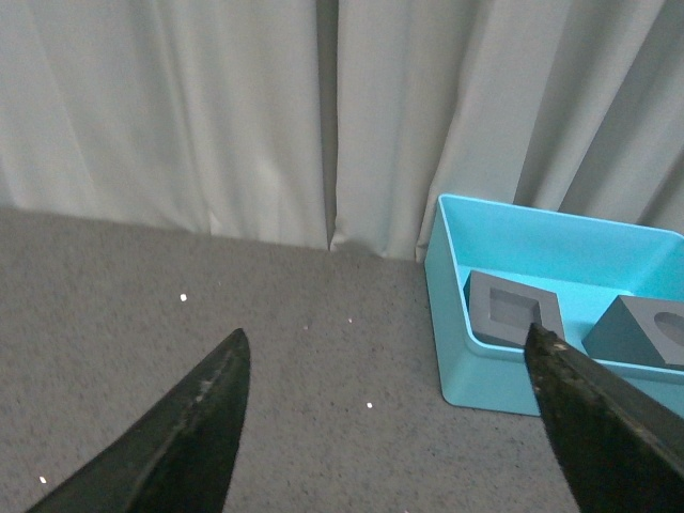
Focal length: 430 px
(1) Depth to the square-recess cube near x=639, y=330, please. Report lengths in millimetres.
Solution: Estimated at 422 millimetres.
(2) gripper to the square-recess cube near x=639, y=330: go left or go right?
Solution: right
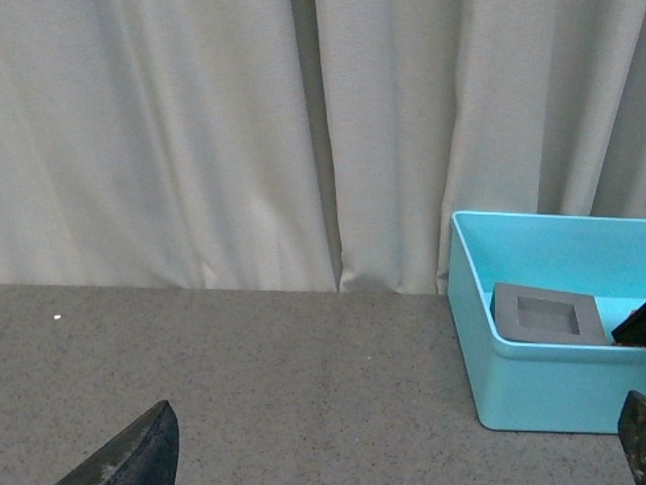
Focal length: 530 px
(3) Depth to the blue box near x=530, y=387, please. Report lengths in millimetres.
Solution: Estimated at 422 millimetres.
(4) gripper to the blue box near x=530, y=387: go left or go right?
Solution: right
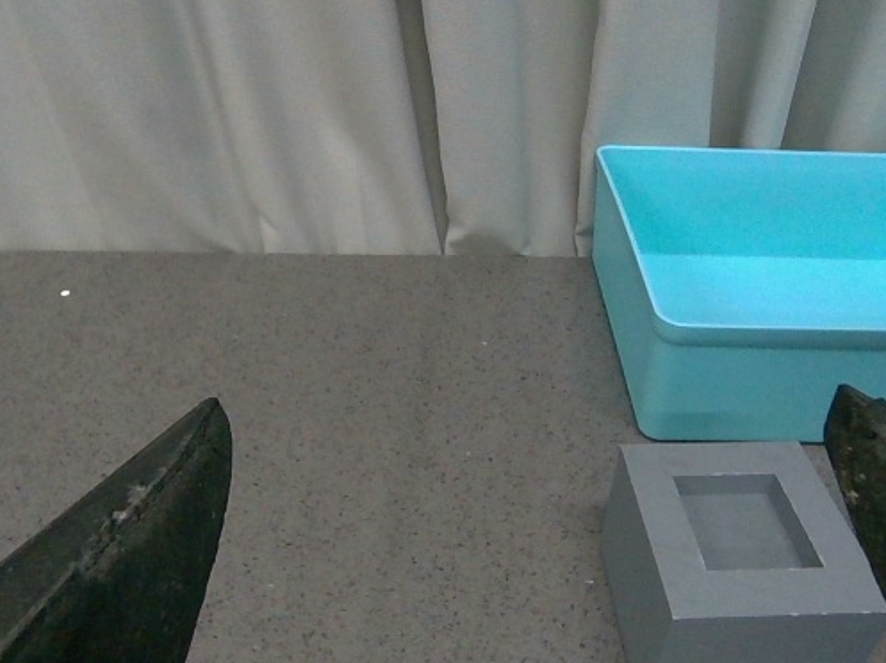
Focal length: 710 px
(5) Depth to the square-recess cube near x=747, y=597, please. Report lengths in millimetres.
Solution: Estimated at 279 millimetres.
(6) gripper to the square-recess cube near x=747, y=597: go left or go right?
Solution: right
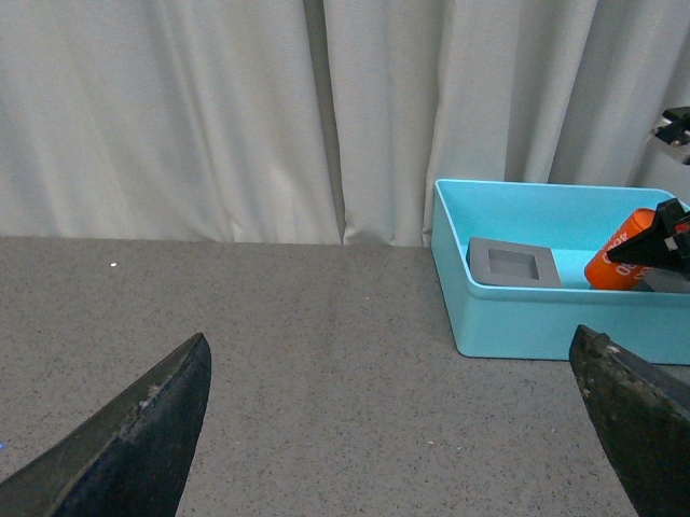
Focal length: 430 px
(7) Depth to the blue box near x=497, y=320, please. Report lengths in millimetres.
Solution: Estimated at 419 millimetres.
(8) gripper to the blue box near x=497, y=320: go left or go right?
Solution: right
